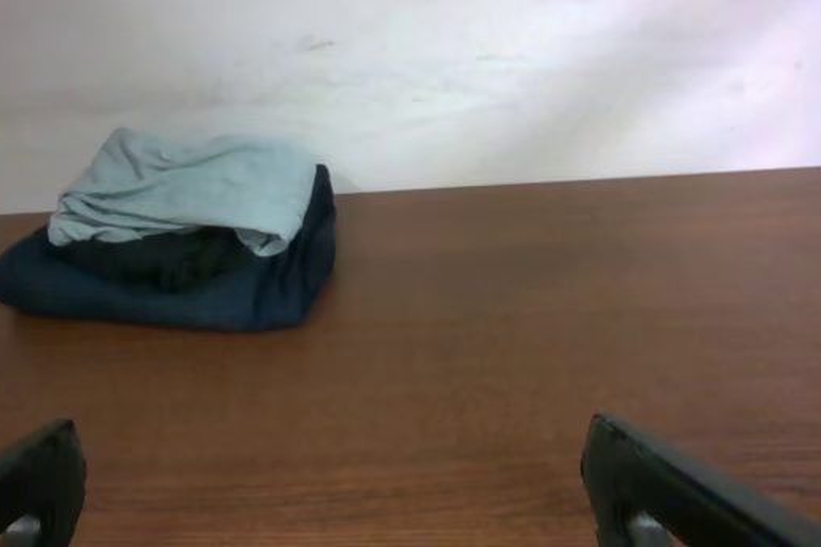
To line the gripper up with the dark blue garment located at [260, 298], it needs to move 6 cm to the left.
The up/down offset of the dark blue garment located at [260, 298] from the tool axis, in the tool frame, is 13 cm down.
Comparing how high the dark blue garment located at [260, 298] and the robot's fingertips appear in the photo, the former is higher.
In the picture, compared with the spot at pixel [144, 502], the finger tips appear higher.
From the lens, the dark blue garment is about 40 cm away.
